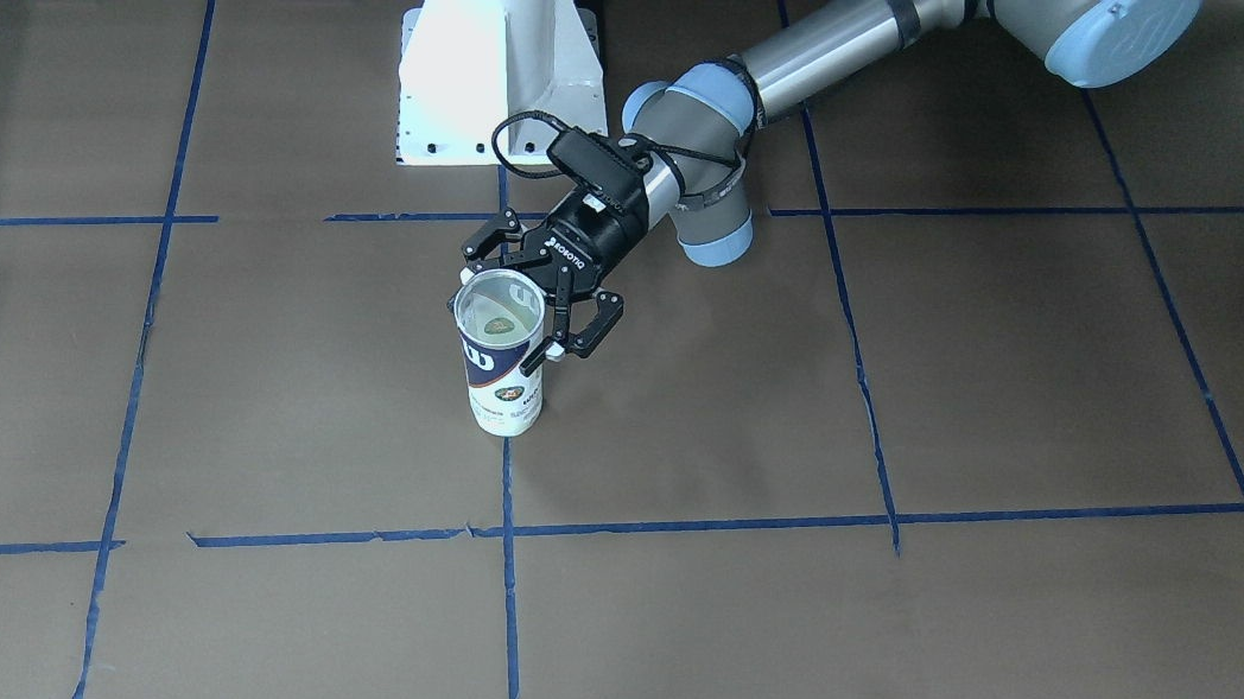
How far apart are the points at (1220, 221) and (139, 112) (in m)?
1.383
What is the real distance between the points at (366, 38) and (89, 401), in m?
0.602
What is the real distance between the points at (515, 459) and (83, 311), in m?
0.517
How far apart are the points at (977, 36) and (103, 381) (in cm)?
122.2
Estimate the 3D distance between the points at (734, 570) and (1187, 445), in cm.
54.5
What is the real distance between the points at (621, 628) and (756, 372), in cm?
33.0
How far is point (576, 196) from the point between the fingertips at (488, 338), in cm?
14.5
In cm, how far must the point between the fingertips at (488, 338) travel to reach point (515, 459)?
18.9
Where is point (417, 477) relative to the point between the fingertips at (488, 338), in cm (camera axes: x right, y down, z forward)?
-8.7, 12.8, 13.7
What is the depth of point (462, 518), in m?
0.838
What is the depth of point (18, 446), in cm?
84.5
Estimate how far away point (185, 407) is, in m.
0.875
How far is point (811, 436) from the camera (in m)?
0.888
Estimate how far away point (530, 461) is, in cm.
86.7
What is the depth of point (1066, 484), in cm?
88.2
